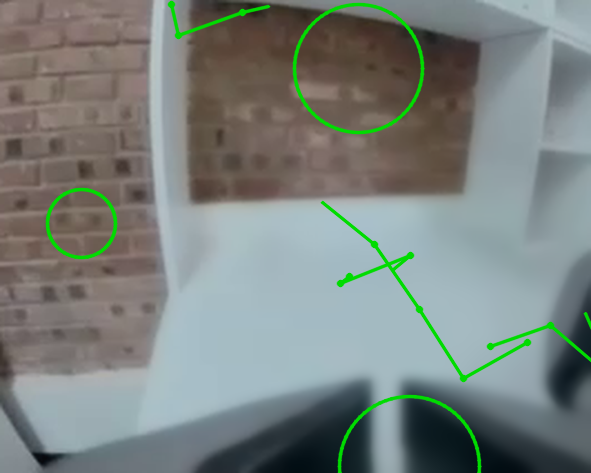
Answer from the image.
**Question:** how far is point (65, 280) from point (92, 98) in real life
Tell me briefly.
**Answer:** The estimated distance from point (65, 280) to point (92, 98) is 44.0 cm.

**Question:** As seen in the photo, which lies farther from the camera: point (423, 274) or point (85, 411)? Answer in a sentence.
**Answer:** Of point (423, 274) and point (85, 411), the one farther from the camera is point (85, 411).

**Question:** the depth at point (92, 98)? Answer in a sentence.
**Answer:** The estimated depth of point (92, 98) from the camera is 68.2 cm.

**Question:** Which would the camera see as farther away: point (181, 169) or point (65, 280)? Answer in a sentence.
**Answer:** Comparing point (65, 280) and point (181, 169), the more distant object is point (65, 280).

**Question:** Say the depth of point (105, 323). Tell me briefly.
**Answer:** The camera depth at point (105, 323) is 86.3 cm.

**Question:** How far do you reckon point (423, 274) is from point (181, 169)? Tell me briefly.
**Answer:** The Euclidean distance from point (423, 274) to point (181, 169) measures 49.4 cm.

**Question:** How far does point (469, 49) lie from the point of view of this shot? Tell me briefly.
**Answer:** By my estimate, point (469, 49) is 79.3 cm from the camera.

